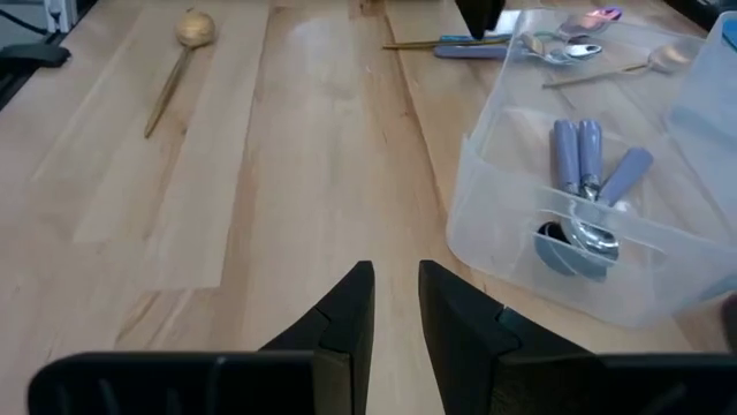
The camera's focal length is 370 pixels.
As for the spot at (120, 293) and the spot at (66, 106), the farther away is the spot at (66, 106).
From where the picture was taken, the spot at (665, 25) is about 46 cm away.
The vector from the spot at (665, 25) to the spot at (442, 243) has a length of 46 cm.
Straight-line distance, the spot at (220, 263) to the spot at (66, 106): 21 cm.
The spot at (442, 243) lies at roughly 23 cm from the camera.
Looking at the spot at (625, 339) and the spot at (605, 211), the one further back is the spot at (625, 339).
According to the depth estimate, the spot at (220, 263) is 22 cm from the camera.
